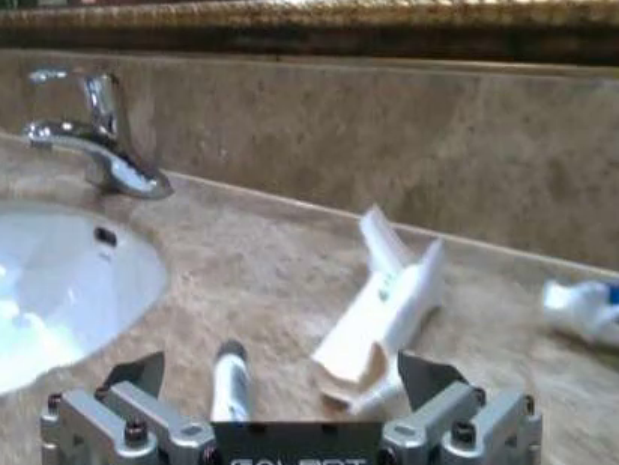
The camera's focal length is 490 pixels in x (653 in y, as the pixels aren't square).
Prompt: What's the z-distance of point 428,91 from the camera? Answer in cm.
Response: 48.7

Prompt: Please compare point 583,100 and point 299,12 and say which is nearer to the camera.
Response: point 583,100

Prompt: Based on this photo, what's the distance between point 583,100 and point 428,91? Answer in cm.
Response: 12.7

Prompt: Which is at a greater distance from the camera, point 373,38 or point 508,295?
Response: point 373,38

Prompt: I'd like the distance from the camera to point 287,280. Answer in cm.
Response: 43.4

